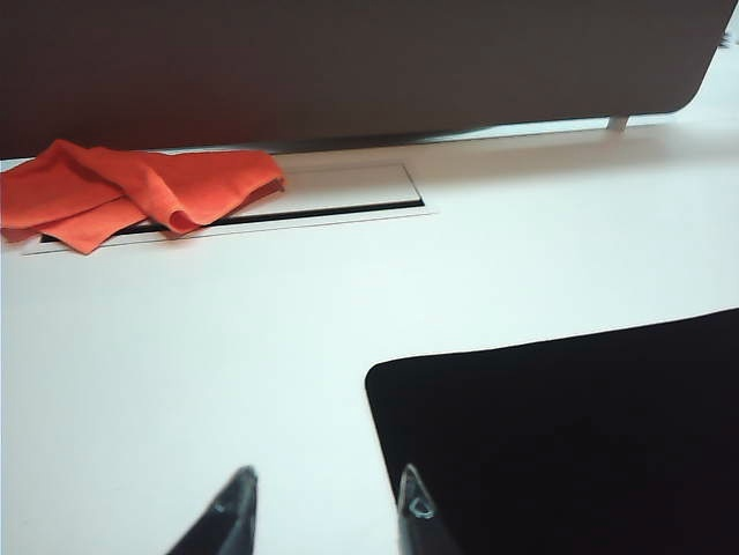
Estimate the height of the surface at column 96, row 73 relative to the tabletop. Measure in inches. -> 4.4
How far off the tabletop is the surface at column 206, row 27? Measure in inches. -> 6.1
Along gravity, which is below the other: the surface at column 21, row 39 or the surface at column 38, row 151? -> surface at column 38, row 151
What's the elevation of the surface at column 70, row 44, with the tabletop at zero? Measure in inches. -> 5.6
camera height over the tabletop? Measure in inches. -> 12.0
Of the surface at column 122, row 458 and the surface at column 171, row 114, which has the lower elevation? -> surface at column 122, row 458
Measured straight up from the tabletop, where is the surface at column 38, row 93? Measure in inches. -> 3.7
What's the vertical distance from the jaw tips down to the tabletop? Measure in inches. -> 8.5
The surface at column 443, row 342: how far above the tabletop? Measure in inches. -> 0.0
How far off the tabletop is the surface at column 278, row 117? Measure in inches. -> 2.2
